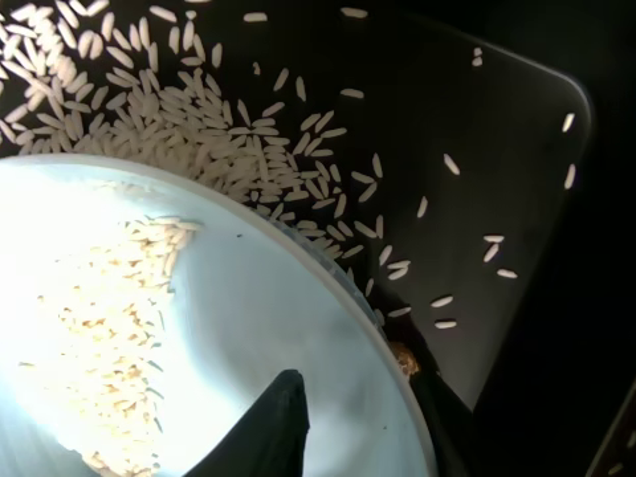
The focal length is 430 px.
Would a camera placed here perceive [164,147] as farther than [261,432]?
Yes

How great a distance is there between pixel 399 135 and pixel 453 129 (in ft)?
0.053

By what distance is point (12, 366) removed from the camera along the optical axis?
12.2 cm

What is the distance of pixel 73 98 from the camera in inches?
4.68

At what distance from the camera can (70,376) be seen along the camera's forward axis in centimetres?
12.5

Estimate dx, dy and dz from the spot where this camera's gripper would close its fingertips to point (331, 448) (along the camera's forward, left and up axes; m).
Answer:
(0.021, 0.004, -0.023)

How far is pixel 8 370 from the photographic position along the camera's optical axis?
12.2 cm

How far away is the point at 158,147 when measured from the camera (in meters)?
0.122

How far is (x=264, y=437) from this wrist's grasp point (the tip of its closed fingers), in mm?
34

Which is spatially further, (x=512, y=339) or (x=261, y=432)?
(x=512, y=339)

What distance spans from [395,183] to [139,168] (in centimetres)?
6.7

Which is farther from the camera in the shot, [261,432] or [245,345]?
[245,345]

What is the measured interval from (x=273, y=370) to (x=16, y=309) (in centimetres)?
6.8

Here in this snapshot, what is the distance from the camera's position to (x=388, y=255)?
12.9cm

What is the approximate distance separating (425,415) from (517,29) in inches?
4.03

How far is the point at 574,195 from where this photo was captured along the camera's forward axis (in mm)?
124

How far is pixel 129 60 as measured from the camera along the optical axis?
117mm

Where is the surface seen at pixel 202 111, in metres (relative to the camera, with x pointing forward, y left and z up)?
(0.120, 0.031, 0.034)

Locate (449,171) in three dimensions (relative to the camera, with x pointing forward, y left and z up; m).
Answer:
(0.124, -0.039, 0.020)

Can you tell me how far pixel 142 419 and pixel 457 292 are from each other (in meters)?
0.101

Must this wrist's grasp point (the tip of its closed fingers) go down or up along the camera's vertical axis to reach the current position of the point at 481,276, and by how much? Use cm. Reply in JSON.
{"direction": "up", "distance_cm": 2.2}

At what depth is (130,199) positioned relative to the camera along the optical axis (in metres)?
0.106

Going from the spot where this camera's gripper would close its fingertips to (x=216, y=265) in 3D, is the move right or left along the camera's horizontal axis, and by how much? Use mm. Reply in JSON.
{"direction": "left", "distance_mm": 34}

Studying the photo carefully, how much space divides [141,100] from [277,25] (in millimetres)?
41

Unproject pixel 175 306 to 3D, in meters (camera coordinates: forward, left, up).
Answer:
(0.120, 0.038, -0.018)
